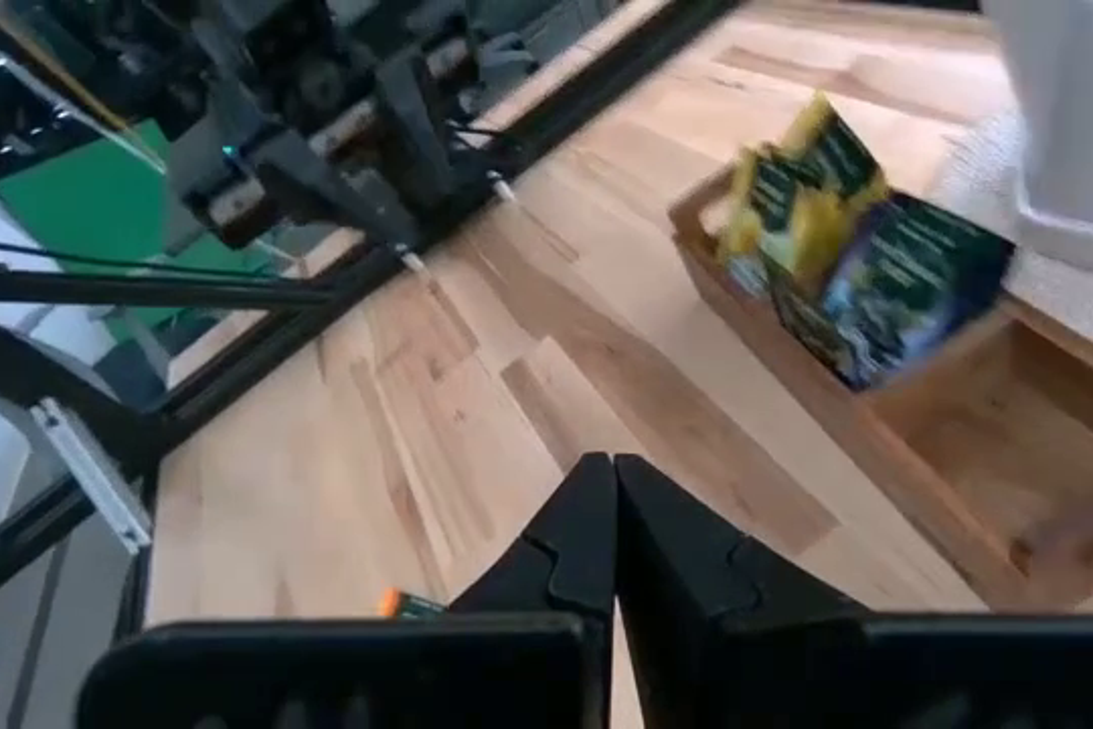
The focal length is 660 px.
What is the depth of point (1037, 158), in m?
0.27
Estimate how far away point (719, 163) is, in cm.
48.0
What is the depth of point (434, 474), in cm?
41.8
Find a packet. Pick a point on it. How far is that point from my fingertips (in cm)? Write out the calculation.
Where the fingertips would meet: pixel (623, 477), depth ≈ 10.9 cm
Packet: pixel (917, 276), depth ≈ 26.0 cm
Ahead = object depth - fingertip depth = 26.0 - 10.9 = 15.1 cm
Right of the fingertips ≈ 13.2 cm
Down from the fingertips ≈ -5.4 cm
Total distance = √(ahead² + right² + down²) = √(15.1² + 13.2² + (-5.4)²) = 20.8 cm
